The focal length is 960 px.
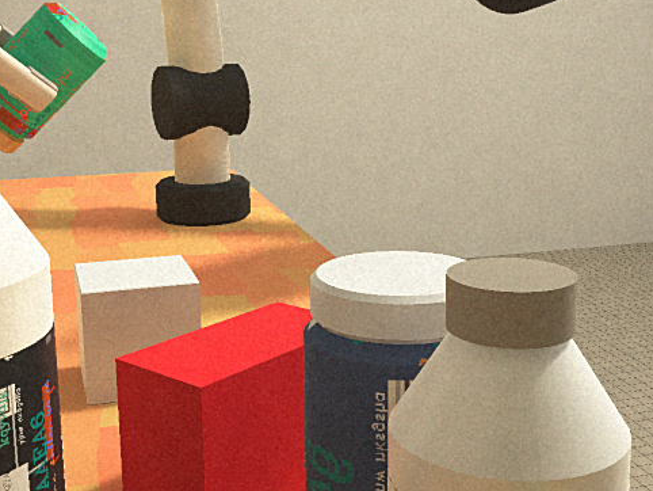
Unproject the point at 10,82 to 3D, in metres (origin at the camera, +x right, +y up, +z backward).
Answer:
(-0.225, 0.116, -0.676)

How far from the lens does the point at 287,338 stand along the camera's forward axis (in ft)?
1.216

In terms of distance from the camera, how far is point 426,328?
28.5cm

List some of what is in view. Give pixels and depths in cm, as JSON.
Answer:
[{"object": "cube", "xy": [130, 313], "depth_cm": 45.7}, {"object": "jar", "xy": [50, 57], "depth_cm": 70.0}, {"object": "block", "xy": [214, 425], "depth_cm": 33.1}]

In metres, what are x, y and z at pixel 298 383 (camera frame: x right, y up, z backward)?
(-0.011, -0.052, -0.364)

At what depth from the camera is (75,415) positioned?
0.450m

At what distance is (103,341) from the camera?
1.496ft

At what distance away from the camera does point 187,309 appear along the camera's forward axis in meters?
0.465

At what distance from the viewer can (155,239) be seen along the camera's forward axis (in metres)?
0.796

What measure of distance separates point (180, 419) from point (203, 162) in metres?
0.530

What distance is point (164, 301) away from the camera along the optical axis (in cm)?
46.1

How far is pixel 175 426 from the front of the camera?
1.102ft
